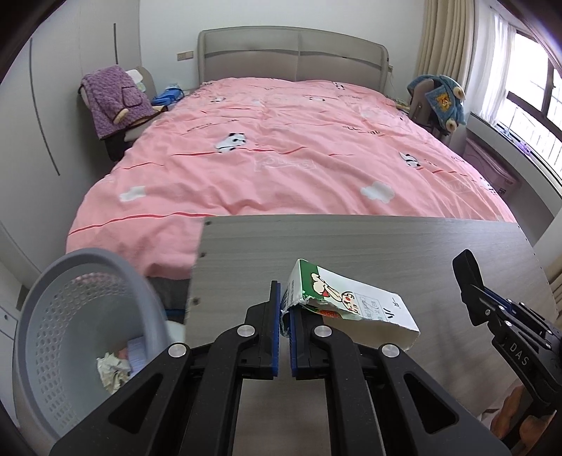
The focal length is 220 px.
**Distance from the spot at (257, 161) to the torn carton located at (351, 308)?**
47.5 centimetres

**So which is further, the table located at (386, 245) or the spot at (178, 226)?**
the spot at (178, 226)

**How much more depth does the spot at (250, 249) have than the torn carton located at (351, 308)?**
14.6 centimetres

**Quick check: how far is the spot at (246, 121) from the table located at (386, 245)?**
66.4 centimetres

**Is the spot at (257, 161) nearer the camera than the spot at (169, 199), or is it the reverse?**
the spot at (169, 199)

